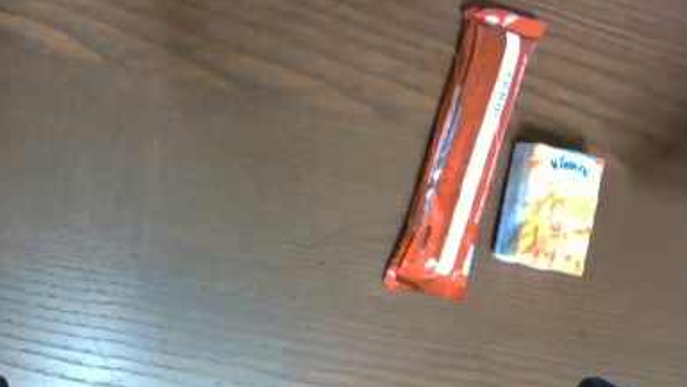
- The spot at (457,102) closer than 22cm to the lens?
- no
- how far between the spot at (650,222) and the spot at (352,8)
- 25.4cm
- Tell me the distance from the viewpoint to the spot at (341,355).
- 35.8cm
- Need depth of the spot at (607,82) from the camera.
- 40.7cm
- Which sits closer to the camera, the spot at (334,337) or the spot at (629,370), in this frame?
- the spot at (334,337)
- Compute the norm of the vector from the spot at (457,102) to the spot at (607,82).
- 12.1cm
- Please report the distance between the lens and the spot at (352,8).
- 35.2cm
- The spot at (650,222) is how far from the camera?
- 42.1cm
